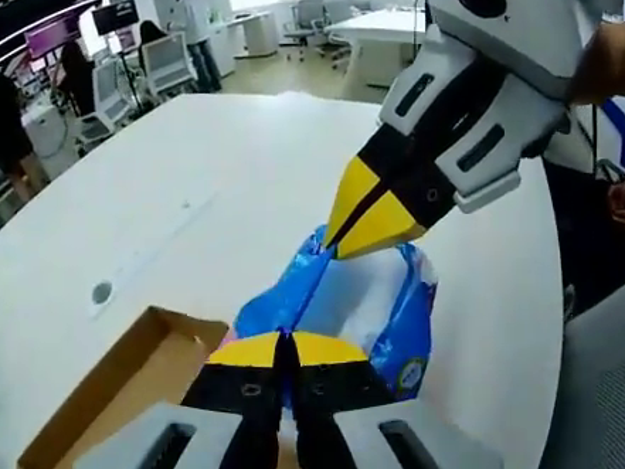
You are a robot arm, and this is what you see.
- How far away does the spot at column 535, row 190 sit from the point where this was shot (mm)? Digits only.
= 427
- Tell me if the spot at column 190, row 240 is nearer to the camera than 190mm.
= no
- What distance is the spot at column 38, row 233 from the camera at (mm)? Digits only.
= 485
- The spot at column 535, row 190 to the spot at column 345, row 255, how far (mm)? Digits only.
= 483
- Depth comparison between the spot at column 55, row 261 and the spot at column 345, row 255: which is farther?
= spot at column 55, row 261
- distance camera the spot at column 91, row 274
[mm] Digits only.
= 395
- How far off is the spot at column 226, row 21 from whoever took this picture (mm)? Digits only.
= 3655
